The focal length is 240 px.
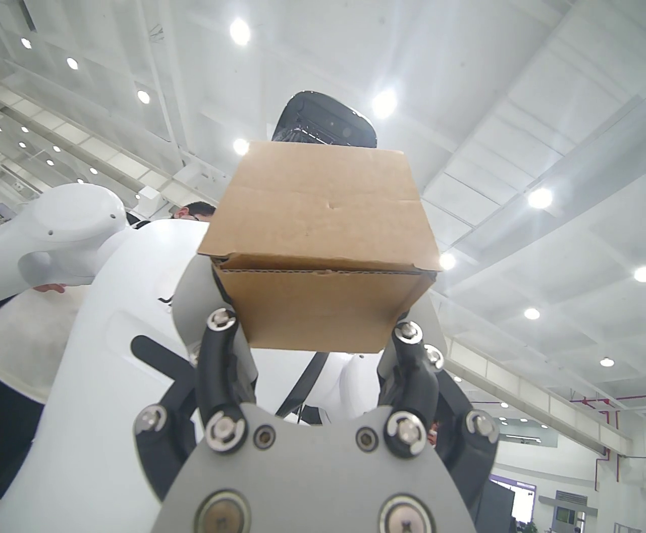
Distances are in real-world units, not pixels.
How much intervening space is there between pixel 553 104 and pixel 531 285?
2.636 metres

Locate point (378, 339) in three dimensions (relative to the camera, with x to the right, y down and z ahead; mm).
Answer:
(32, 35, 120)

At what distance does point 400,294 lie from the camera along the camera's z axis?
90 millimetres

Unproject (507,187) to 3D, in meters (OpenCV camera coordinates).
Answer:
(2.826, -1.222, 3.414)

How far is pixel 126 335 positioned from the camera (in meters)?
0.210

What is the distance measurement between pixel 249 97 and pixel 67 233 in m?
4.870

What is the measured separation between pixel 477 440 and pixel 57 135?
9145mm

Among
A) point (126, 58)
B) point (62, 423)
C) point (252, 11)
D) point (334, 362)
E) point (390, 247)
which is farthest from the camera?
point (126, 58)

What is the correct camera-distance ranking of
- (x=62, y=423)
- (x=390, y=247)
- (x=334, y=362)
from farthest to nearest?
(x=334, y=362) > (x=62, y=423) > (x=390, y=247)

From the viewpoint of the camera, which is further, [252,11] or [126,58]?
[126,58]

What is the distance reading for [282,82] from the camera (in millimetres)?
3761

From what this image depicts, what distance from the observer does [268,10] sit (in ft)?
10.124

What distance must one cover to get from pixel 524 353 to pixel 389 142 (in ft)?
16.109

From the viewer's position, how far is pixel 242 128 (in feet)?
14.907

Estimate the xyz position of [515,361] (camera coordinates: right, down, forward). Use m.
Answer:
(4.276, 1.949, 4.939)

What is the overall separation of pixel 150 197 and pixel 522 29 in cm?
677.7

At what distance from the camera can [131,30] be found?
372.0 centimetres

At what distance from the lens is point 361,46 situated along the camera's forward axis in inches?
122.99

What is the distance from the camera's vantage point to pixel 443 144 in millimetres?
3550

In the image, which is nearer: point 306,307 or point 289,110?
point 306,307

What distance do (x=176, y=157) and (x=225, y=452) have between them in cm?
704.3

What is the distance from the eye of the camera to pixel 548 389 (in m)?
4.912

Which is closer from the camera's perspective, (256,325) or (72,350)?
(256,325)
